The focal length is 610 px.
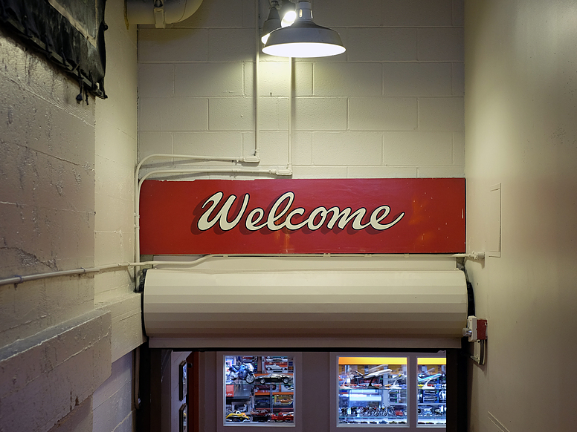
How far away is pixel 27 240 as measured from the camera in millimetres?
2161

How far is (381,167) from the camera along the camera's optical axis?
4.01 meters

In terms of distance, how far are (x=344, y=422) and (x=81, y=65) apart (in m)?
6.01

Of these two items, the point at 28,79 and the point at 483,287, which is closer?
the point at 28,79

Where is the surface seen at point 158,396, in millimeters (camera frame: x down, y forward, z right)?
(1182, 4028, -850)

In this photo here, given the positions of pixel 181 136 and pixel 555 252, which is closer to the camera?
pixel 555 252

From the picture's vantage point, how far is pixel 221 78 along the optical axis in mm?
4049

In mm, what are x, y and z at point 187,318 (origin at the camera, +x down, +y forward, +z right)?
(636, 3792, -627)

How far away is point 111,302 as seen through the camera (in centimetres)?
326

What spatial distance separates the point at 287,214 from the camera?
156 inches

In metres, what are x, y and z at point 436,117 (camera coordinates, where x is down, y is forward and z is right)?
(-0.65, 4.02, 0.98)

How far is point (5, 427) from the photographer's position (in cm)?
183

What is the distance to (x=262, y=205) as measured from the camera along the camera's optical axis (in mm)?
3971

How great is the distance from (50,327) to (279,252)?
6.03 feet

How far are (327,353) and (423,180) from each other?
390 cm

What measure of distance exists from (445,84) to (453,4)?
54 centimetres

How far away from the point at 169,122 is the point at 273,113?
68cm

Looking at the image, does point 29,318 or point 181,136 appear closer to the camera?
point 29,318

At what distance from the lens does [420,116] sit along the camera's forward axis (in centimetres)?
402

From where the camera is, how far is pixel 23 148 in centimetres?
213

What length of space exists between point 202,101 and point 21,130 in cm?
202
